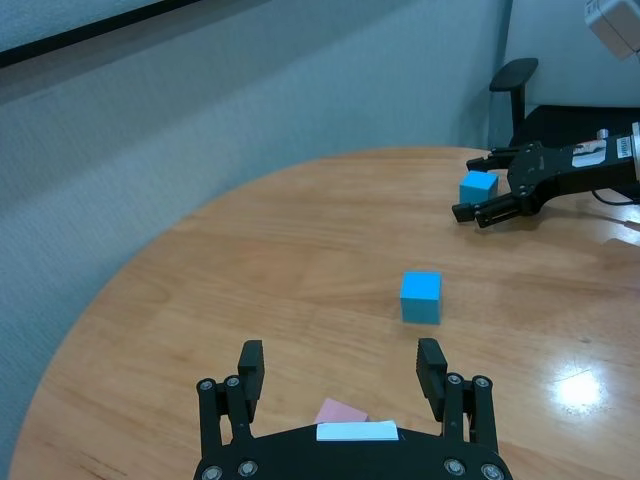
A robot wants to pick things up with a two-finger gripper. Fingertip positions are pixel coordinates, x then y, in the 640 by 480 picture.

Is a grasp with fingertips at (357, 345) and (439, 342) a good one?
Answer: No

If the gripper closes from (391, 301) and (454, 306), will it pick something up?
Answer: Yes

